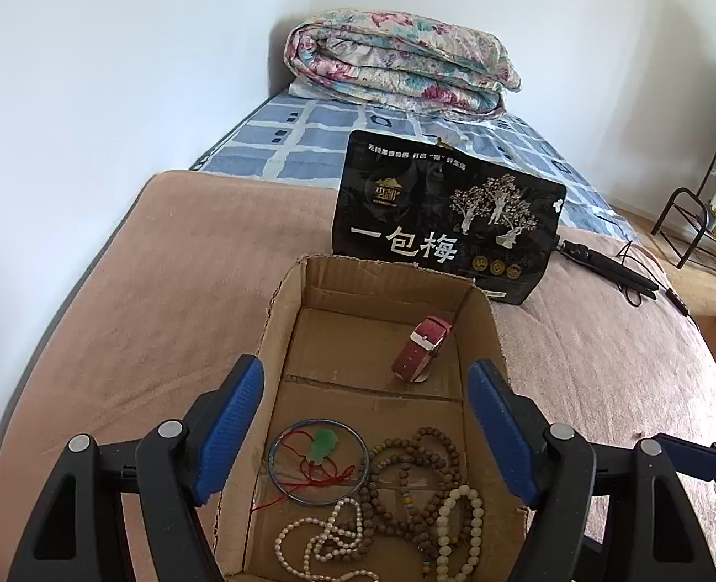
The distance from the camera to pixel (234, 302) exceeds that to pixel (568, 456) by 10.0 inches.
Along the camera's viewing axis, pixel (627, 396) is 11.3 inches out.
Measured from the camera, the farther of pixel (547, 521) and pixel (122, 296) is pixel (122, 296).
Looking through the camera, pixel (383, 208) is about 12.8 inches away.
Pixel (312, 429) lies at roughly 9.3 inches from the camera.
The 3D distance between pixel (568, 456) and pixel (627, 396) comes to 13.9 inches.
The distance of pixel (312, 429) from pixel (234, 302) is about 5.8 inches.
